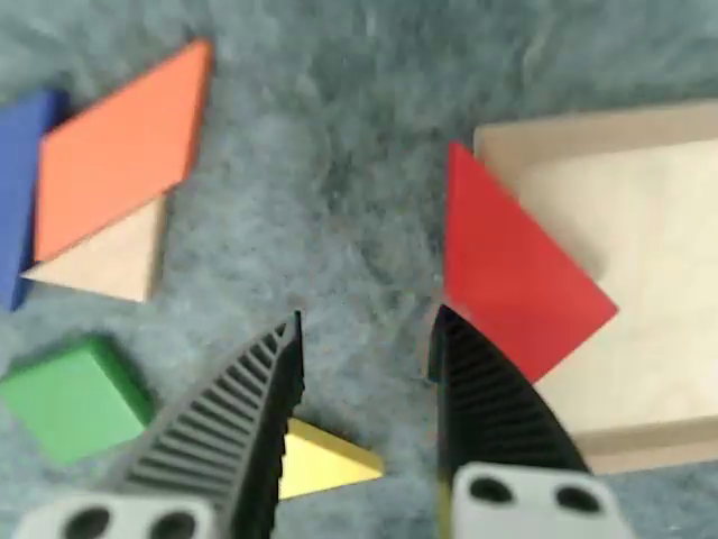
Q1. How far is the point at column 442, row 139 from me, looking through this camera?
A1. 14.2 centimeters.

Q2. I need the actual distance from the point at column 183, row 183 to the point at column 707, row 56, not the on-screen one.
A2. 14.8 centimeters.

Q3. In this picture, how far from the camera is the point at column 182, row 56?
A3. 12.3 centimeters.

Q4. How much distance separates the camera from the point at column 682, row 27?
A4. 13.4 centimeters.

Q5. distance from camera to the point at column 629, row 365?
A5. 17.1 centimeters.

Q6. depth from camera for the point at column 707, row 56
A6. 13.7 centimeters.

Q7. Distance of the point at column 183, row 183 from the lens?
A7. 14.3 centimeters.

Q8. Not the pixel distance, the real one: how far is the point at column 182, row 56 from the point at column 181, row 161?
A8. 2.5 centimeters.

